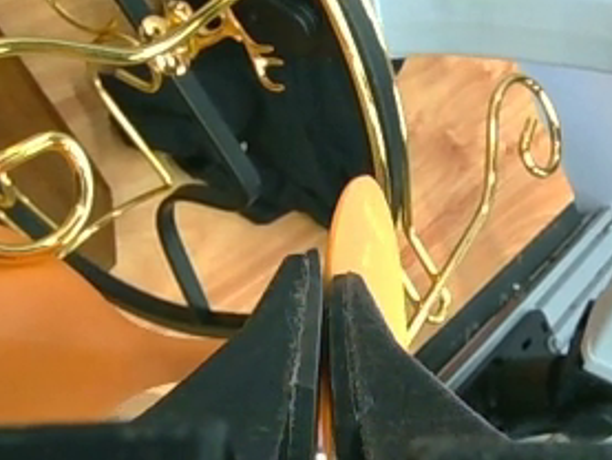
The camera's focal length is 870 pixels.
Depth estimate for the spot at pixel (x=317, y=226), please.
627 millimetres.

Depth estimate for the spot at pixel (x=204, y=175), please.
541 millimetres.

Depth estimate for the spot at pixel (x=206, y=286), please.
551 millimetres.

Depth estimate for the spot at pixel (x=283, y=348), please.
101 millimetres.

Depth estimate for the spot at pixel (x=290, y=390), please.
89 millimetres.

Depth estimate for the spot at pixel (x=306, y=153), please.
563 millimetres.

